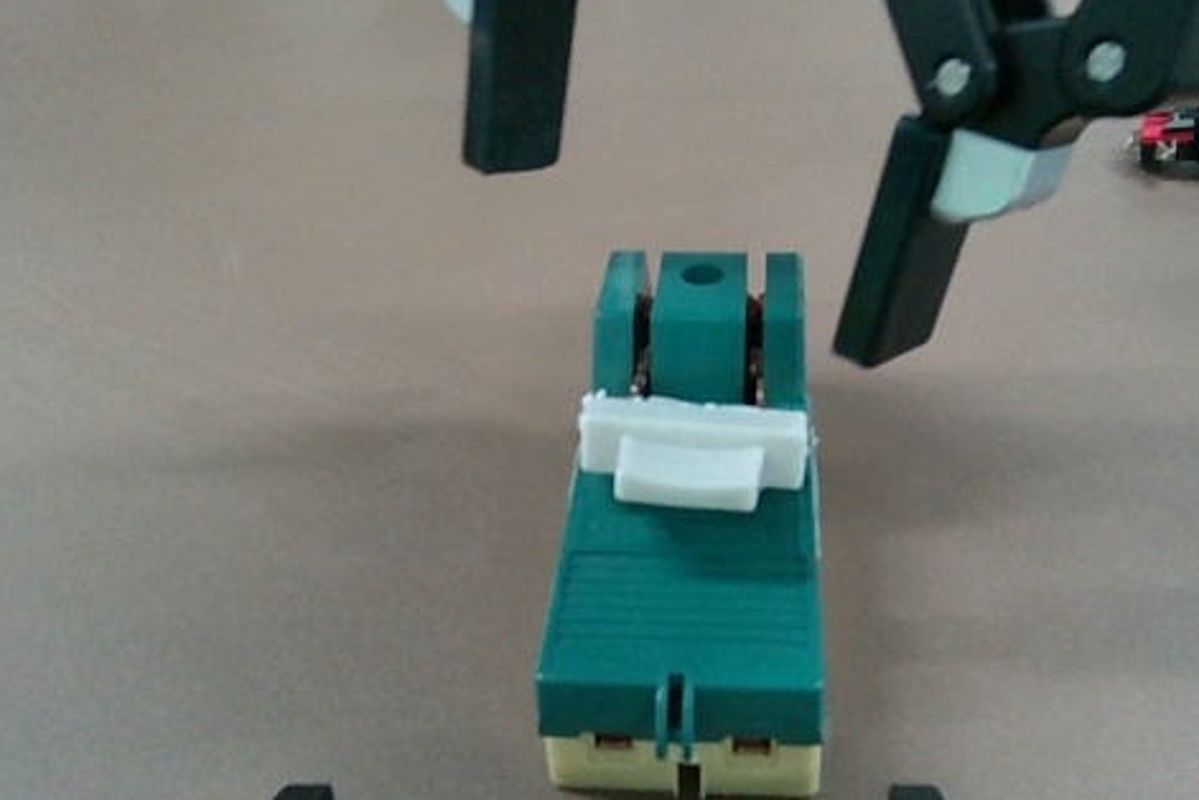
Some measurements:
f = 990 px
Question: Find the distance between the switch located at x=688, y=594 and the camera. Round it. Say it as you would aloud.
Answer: six inches

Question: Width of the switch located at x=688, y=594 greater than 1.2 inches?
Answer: yes

